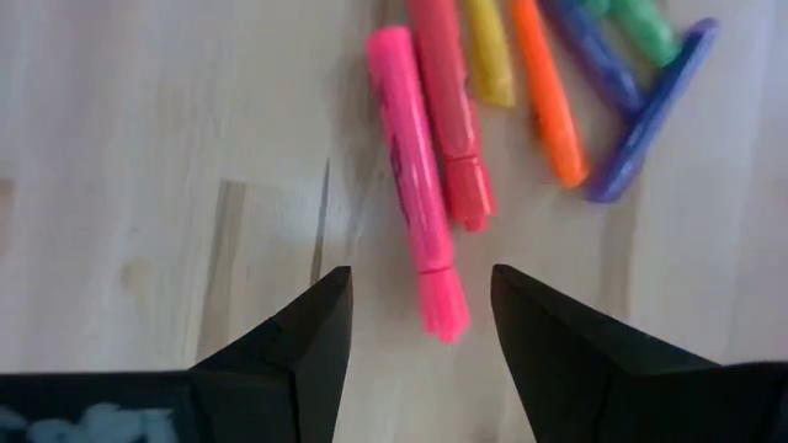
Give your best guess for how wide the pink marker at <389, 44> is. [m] 0.015 m wide.
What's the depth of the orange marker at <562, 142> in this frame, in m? About 0.159 m from the camera.
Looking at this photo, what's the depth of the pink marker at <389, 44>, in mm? Roughly 152 mm.
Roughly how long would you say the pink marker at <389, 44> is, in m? around 0.123 m
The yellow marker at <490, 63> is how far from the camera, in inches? Looks like 6.3 in.
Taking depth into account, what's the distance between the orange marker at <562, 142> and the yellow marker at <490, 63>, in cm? They're about 4.3 cm apart.
